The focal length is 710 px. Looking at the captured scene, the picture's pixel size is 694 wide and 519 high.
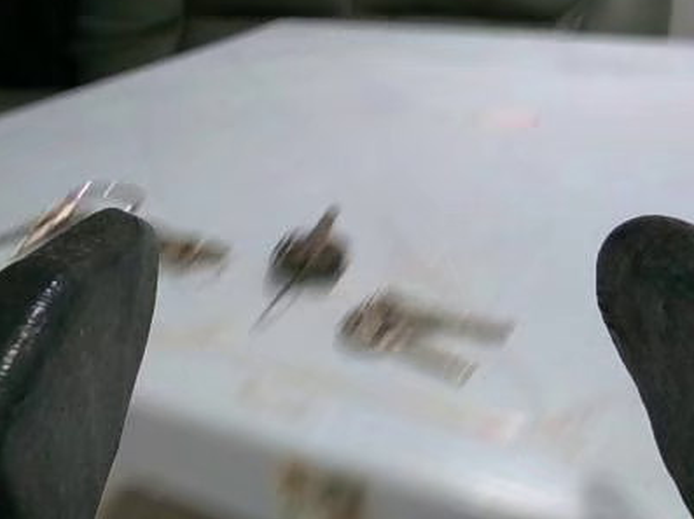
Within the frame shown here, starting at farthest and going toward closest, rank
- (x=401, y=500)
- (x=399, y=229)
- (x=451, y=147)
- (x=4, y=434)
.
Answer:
(x=451, y=147)
(x=399, y=229)
(x=401, y=500)
(x=4, y=434)

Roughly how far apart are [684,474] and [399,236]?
276 mm

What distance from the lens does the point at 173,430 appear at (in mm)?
238

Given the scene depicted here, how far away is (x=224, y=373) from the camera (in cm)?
26.2

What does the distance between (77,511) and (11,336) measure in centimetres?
2.2

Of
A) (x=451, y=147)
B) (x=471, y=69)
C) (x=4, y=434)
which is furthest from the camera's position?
(x=471, y=69)

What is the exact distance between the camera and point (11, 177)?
436mm

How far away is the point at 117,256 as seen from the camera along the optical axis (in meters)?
0.084

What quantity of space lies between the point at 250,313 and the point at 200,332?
0.023 m

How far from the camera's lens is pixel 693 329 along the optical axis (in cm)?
8.1

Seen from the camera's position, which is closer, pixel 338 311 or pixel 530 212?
pixel 338 311

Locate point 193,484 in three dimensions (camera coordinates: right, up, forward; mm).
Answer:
(-50, -73, 237)

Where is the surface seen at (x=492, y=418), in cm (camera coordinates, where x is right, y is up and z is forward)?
(4.8, -5.2, 24.2)

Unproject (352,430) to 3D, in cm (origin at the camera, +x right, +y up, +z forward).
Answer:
(0.1, -5.5, 23.7)

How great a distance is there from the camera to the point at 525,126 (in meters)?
0.540

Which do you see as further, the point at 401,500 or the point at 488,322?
the point at 488,322

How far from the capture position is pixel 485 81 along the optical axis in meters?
0.767

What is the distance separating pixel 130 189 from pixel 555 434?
0.929 ft

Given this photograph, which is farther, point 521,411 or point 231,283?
point 231,283

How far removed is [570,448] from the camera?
0.230m

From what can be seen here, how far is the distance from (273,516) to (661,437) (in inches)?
6.37

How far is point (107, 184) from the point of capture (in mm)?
422

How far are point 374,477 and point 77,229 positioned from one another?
6.05 inches
